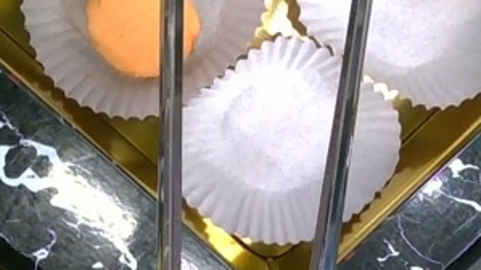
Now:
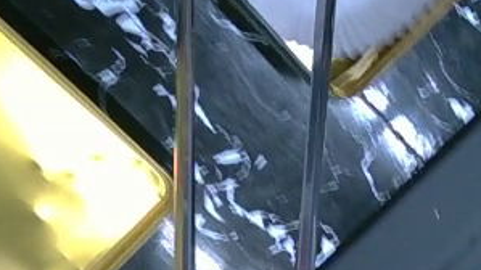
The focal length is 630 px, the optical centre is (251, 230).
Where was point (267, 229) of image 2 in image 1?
out of view
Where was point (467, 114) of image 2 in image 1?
out of view
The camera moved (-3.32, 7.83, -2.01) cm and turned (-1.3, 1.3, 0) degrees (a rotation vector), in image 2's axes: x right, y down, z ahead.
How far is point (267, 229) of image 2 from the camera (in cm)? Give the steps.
Match in image 1: out of view, so can't triangulate
Estimated depth ≈ 34.1 cm
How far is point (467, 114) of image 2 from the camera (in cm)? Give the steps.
Match in image 1: out of view, so can't triangulate
Estimated depth ≈ 33.0 cm
